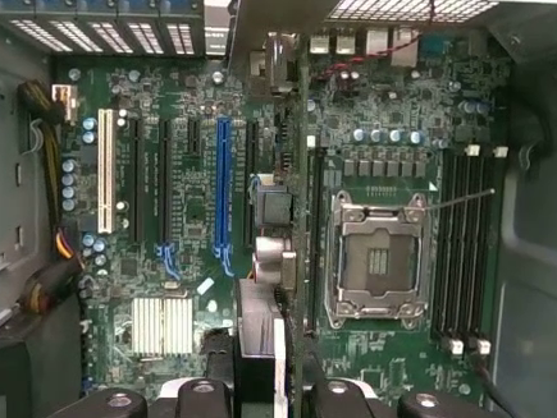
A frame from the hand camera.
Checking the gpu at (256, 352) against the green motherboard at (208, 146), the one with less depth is the gpu.
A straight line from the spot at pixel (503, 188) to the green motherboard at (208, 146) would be 0.220 m long.
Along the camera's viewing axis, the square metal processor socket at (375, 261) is 0.379 m out.
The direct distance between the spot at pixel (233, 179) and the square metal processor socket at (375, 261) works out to 0.121 m.
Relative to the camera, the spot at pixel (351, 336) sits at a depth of 0.385 m.
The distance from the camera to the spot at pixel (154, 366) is 0.367 m.
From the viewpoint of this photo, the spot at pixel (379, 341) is 0.388 m away.
